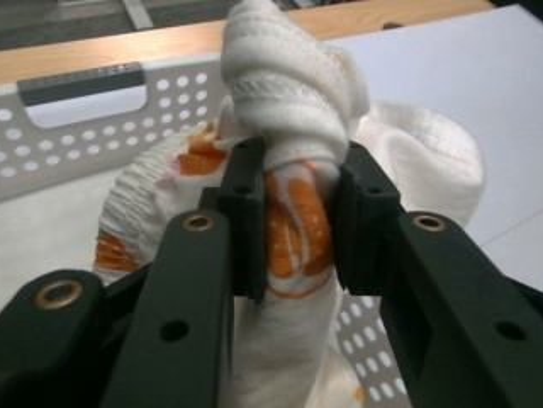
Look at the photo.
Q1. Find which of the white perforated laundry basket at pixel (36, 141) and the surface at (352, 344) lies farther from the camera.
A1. the white perforated laundry basket at pixel (36, 141)

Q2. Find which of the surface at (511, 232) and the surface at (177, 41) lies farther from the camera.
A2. the surface at (177, 41)

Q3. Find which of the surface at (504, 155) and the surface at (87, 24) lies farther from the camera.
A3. the surface at (87, 24)

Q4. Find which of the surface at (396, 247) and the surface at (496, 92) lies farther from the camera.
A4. the surface at (496, 92)

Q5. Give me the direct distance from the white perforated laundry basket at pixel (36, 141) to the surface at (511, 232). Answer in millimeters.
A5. about 404 millimetres

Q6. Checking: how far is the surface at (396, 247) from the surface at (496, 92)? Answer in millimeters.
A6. about 490 millimetres

